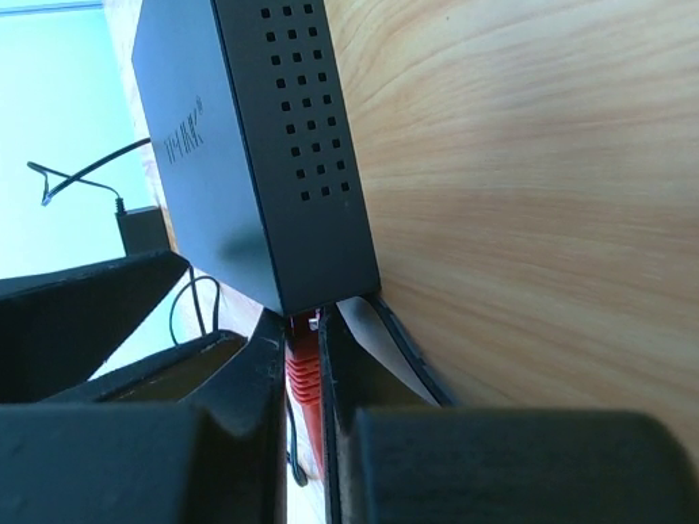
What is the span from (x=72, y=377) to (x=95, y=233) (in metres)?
0.498

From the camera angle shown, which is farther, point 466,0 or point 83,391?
point 83,391

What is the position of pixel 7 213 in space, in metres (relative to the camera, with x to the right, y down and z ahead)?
(-0.394, -0.056, 0.572)

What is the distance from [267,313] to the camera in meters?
0.131

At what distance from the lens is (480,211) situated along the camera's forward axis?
8.7 centimetres

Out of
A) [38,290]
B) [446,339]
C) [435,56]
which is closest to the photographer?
[435,56]

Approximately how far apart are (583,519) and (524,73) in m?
0.057

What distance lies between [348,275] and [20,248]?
601 mm

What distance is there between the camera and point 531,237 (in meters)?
0.079

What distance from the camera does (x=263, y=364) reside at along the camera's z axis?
9.7 cm

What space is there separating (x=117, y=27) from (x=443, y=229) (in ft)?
1.599

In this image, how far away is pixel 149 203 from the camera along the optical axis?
2.018 feet

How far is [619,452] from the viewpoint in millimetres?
34

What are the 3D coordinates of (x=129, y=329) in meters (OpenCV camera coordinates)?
(-0.077, 0.024, 0.179)

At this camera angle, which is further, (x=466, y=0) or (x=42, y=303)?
(x=42, y=303)

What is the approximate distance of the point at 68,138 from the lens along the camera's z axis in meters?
0.586

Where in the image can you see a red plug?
(305,375)

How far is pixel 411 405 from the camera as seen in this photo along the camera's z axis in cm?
8.2
